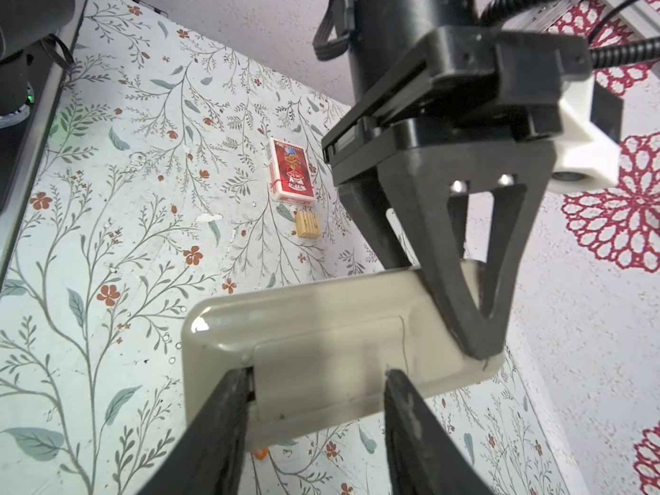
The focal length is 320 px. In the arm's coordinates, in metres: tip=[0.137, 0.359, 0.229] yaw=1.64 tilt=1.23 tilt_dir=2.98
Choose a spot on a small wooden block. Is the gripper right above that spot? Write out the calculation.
Small wooden block: pixel (305, 225)
Where the gripper would land: (290, 395)
Gap right in the picture: about 0.119 m
Gap up in the picture: about 0.226 m
Picture right, in the arm's axes = (cos(yaw), sin(yaw)) = (cos(1.64), sin(1.64)) = (-0.069, 0.998)
Picture up, in the arm's axes = (-sin(yaw), cos(yaw)) = (-0.998, -0.069)
Move = gap right * picture right + gap up * picture up = 0.119 * (-0.069, 0.998) + 0.226 * (-0.998, -0.069) = (-0.234, 0.103) m
New position = tip + move = (0.137, 0.359) + (-0.234, 0.103) = (-0.097, 0.462) m
Length of the move = sqrt((-0.234)^2 + 0.103^2) = 0.256 m
Lined up (within 0.02 m)? 0.256 >= 0.02, so no
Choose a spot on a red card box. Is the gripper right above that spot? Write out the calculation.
Red card box: pixel (291, 171)
Where the gripper would land: (290, 395)
Gap right in the picture: about 0.088 m
Gap up in the picture: about 0.294 m
Picture right, in the arm's axes = (cos(yaw), sin(yaw)) = (cos(1.64), sin(1.64)) = (-0.069, 0.998)
Picture up, in the arm's axes = (-sin(yaw), cos(yaw)) = (-0.998, -0.069)
Move = gap right * picture right + gap up * picture up = 0.088 * (-0.069, 0.998) + 0.294 * (-0.998, -0.069) = (-0.299, 0.068) m
New position = tip + move = (0.137, 0.359) + (-0.299, 0.068) = (-0.162, 0.427) m
Length of the move = sqrt((-0.299)^2 + 0.068^2) = 0.307 m
Lined up (within 0.02 m)? 0.307 >= 0.02, so no
